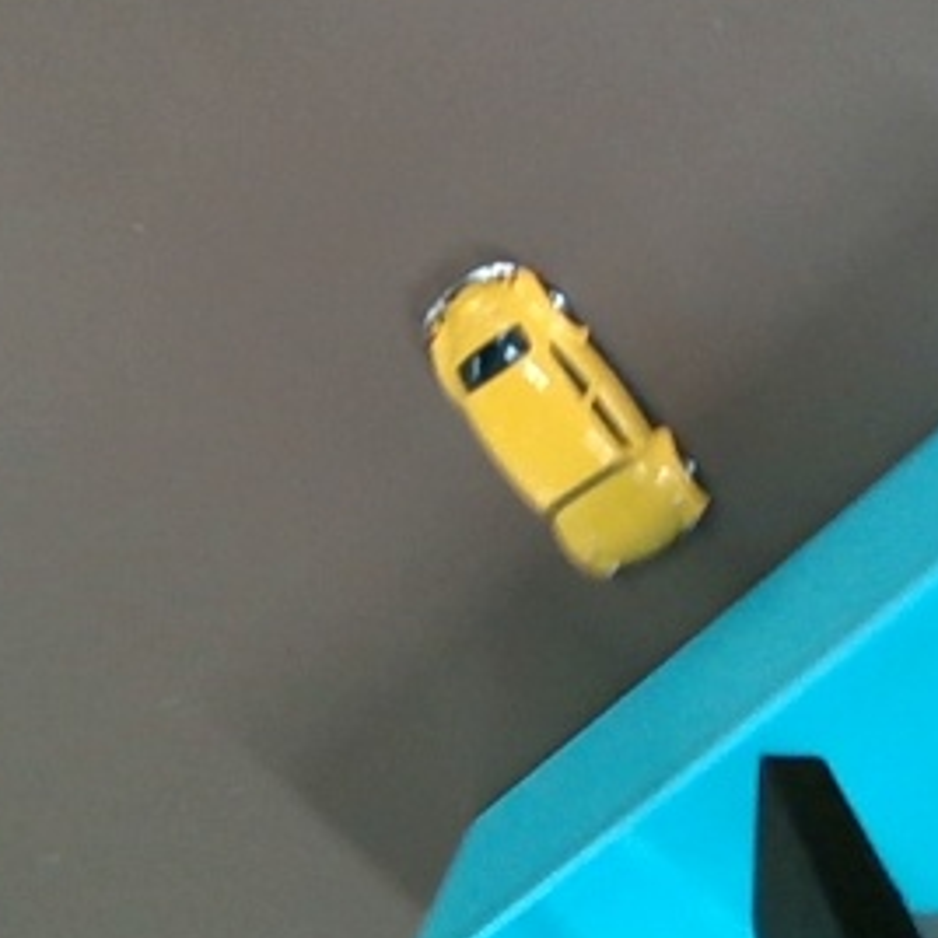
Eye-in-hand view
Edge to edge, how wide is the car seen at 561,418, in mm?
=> 47 millimetres
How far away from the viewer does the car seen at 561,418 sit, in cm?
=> 41.5 centimetres
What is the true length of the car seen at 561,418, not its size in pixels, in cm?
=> 10.8 centimetres
